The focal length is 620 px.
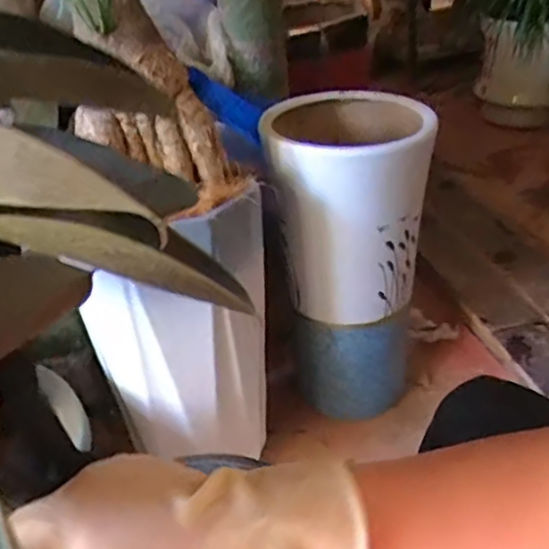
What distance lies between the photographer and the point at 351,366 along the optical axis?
1118 mm

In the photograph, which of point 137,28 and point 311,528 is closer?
point 311,528

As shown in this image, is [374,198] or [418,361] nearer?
[374,198]

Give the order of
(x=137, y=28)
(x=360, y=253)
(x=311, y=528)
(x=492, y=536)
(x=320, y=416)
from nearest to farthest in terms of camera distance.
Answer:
1. (x=311, y=528)
2. (x=492, y=536)
3. (x=137, y=28)
4. (x=360, y=253)
5. (x=320, y=416)

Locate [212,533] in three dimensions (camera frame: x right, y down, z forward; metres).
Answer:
(-0.028, 0.117, 0.278)

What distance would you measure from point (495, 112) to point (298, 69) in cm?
87.8

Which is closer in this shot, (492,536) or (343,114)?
(492,536)

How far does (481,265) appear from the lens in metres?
1.426

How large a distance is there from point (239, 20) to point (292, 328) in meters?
0.552

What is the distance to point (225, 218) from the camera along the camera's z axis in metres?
0.829

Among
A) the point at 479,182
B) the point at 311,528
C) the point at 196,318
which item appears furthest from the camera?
the point at 479,182

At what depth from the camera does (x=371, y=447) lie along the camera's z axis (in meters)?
1.111

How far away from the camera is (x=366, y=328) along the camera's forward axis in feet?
3.501

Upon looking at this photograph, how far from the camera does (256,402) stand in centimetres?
105.5

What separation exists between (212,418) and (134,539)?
68.8cm

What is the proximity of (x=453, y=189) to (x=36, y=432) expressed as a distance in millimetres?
1317

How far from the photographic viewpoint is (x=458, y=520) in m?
0.311

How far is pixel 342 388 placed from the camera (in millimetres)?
1155

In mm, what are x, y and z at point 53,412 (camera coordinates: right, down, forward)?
(-324, 205, 936)

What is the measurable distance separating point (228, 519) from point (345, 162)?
67.0 centimetres

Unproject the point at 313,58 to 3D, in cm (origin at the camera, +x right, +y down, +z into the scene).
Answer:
(9.9, -52.5, 154.1)

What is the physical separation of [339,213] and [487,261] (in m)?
0.626

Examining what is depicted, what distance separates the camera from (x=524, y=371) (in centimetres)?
112.2
